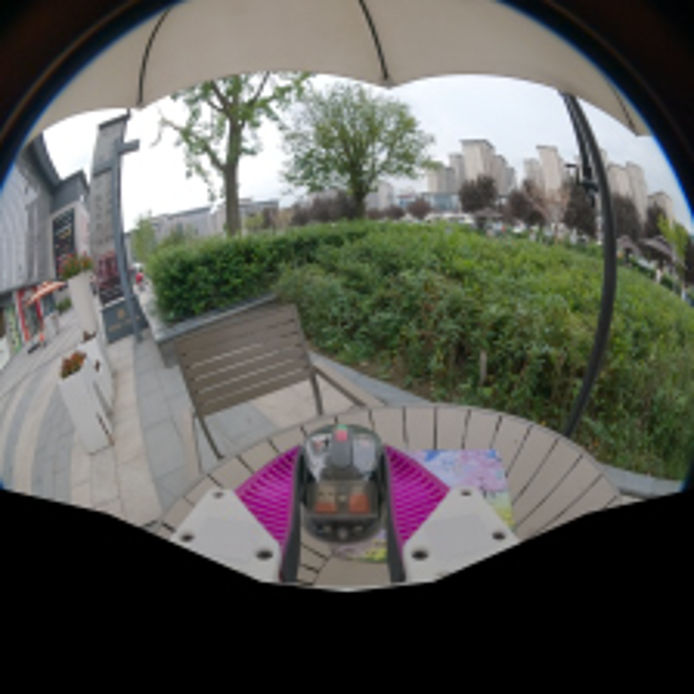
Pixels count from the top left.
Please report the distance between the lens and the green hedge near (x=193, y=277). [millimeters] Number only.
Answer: 2783
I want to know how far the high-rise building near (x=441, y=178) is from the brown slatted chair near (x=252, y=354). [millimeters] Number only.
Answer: 5976
